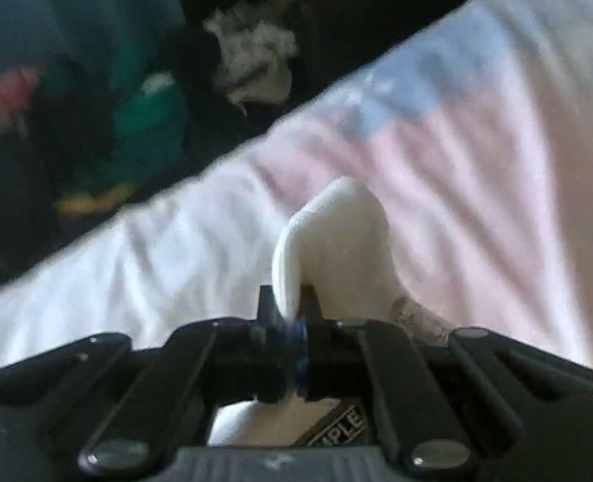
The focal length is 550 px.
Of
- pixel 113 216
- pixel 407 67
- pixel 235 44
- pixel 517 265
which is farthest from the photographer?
pixel 235 44

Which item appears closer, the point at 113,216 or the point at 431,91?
the point at 431,91

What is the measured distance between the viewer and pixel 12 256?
0.83 meters

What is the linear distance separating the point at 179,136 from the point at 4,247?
34.8cm

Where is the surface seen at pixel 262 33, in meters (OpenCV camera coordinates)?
(-0.073, -0.450, 1.143)

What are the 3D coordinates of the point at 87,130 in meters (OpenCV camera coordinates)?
(-0.357, -0.181, 0.880)

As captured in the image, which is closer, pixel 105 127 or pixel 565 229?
pixel 565 229

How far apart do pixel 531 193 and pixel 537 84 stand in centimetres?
13.2

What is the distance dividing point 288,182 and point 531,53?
24.3cm

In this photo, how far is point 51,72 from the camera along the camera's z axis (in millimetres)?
1117

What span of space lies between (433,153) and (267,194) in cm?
12.3

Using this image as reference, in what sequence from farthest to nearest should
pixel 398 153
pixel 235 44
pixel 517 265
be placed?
pixel 235 44, pixel 398 153, pixel 517 265

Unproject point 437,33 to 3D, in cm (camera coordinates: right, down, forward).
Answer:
(14.5, -20.7, 52.0)

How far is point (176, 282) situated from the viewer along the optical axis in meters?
0.36

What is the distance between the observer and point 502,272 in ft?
0.94

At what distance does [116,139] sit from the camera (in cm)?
89.2

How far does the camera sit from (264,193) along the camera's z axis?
1.325ft

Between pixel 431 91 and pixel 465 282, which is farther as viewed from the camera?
pixel 431 91

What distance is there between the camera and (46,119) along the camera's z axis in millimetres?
854

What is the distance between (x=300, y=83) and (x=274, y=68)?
0.06m

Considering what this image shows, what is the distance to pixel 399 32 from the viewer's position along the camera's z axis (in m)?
0.92

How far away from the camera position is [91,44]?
1.25 meters

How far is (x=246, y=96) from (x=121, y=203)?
0.960 ft
